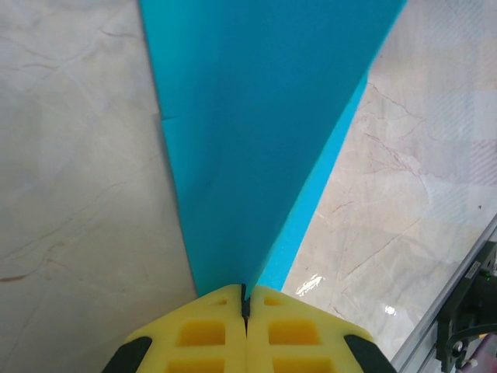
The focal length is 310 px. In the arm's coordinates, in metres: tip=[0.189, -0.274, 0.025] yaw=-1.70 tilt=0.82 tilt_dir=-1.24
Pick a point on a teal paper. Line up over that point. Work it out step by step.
Teal paper: at (259, 78)
Where the gripper would land: (224, 291)
Offset right in the picture ≈ 0.001 m
Offset up in the picture ≈ 0.066 m
Picture right, in the arm's axes = (cos(yaw), sin(yaw)) = (cos(-1.70), sin(-1.70)) = (-0.129, -0.992)
Picture up, in the arm's axes = (-sin(yaw), cos(yaw)) = (0.992, -0.129)
Move = offset right × picture right + offset up × picture up = 0.001 × (-0.129, -0.992) + 0.066 × (0.992, -0.129) = (0.065, -0.010) m
New position = tip + move = (0.189, -0.274) + (0.065, -0.010) = (0.254, -0.284) m
Distance to move = √(0.065² + (-0.010)²) = 0.066 m
Lined up to begin with (within 0.02 m)? 0.066 ≥ 0.02, so no
